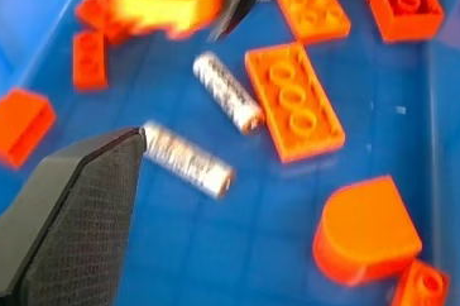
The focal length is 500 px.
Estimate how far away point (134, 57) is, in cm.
25.5
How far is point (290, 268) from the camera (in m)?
0.201
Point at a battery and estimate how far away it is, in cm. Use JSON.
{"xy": [171, 152], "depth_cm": 22.2}
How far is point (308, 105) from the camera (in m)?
0.236
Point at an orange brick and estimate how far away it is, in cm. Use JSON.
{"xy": [305, 129], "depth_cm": 22.9}
